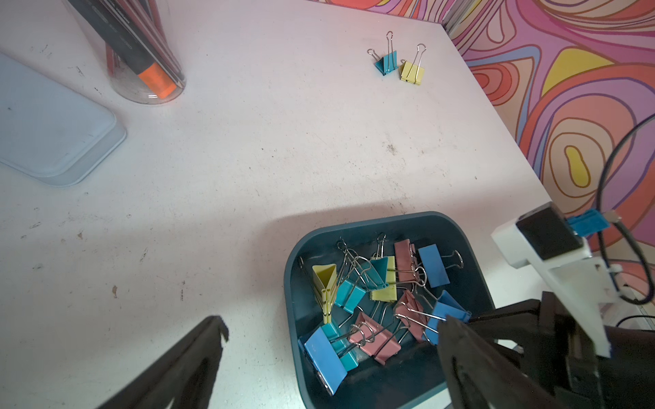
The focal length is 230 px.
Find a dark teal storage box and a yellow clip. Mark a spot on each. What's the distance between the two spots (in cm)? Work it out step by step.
Dark teal storage box: at (394, 385), depth: about 23.2 cm
Yellow clip: at (324, 277), depth: about 23.6 cm
Offset across the image: about 12.4 cm
Depth offset = 23.6 - 23.2 = 0.4 cm
Distance = sqrt(offset across the image^2 + depth offset^2) = sqrt(12.4^2 + 0.4^2) = 12.4 cm
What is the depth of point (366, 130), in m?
0.41
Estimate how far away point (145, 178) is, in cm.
26.1
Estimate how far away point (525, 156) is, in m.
0.61
